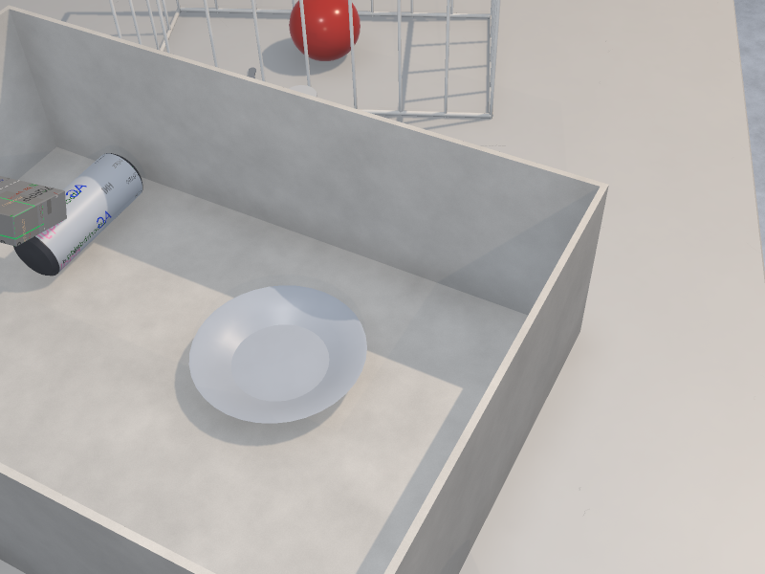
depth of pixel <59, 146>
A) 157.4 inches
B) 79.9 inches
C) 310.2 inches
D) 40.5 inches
D
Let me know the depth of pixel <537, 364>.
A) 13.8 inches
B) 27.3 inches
B
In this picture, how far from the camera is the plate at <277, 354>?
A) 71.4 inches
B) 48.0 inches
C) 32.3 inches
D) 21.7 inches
C
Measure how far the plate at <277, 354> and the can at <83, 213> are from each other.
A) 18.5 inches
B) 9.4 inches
B
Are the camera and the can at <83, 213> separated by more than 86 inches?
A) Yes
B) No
B
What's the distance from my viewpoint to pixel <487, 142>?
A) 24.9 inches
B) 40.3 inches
B
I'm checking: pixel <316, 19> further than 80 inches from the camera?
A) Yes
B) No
B
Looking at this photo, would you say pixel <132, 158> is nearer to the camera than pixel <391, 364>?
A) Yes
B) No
B
